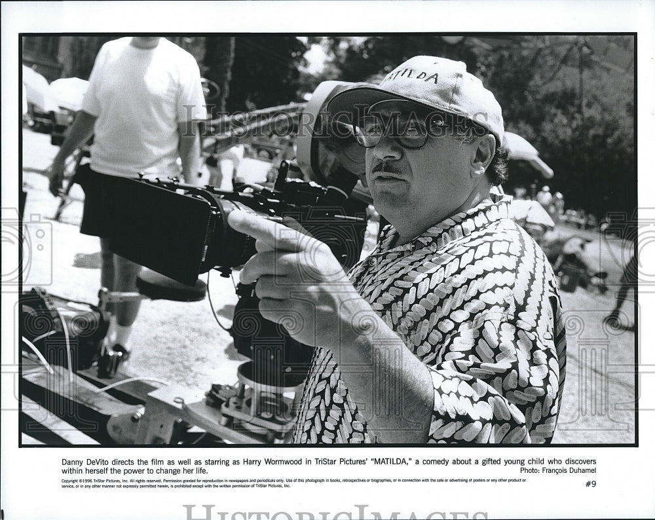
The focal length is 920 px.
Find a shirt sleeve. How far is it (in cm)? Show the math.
Location: (496, 385)
Endpoints: (429, 432), (555, 343)
Size in the image = √((555 - 429)² + (432 - 343)²) = 154 px
Actual size ≈ 21.0 cm
Distance = focal length · actual size / size in the image = 920 · 21.0 / 154 = 125.5 cm
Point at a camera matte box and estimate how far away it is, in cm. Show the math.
Location: (162, 230)
Endpoints: (121, 200), (202, 257)
Size in the image = √((202 - 121)² + (257 - 200)²) = 99 px
Actual size ≈ 17.2 cm
Distance = focal length · actual size / size in the image = 920 · 17.2 / 99 = 159.8 cm
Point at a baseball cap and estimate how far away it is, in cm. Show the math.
Location: (428, 92)
Endpoints: (334, 96), (495, 99)
Size in the image = √((495 - 334)² + (99 - 96)²) = 161 px
Actual size ≈ 24.3 cm
Distance = focal length · actual size / size in the image = 920 · 24.3 / 161 = 138.9 cm
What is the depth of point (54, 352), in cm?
173.2
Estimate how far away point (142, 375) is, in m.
1.79
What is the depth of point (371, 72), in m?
1.73
